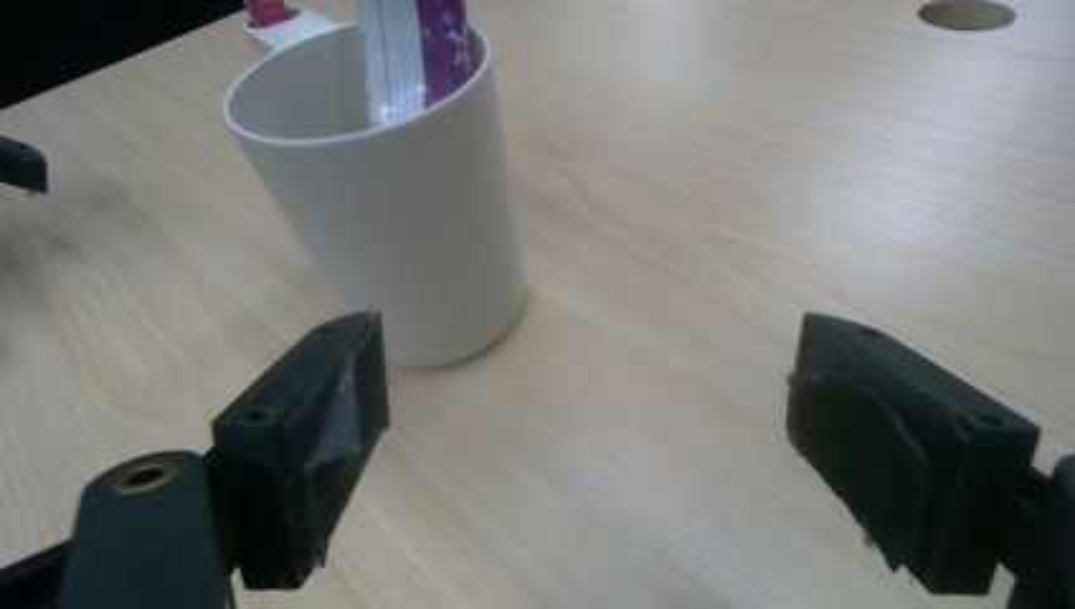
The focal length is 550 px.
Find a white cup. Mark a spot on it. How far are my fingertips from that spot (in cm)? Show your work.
Where the fingertips would meet: pixel (579, 346), depth ≈ 11.2 cm
White cup: pixel (389, 194), depth ≈ 14.5 cm
Forward = object depth - fingertip depth = 14.5 - 11.2 = 3.3 cm
Right of the fingertips ≈ -4.8 cm
Down from the fingertips ≈ -3.8 cm
Distance = sqrt(forward^2 + right^2 + down^2) = sqrt(3.3^2 + (-4.8)^2 + (-3.8)^2) = 7.0 cm
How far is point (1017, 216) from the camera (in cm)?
20.9
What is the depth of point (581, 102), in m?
0.306
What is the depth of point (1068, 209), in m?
0.208
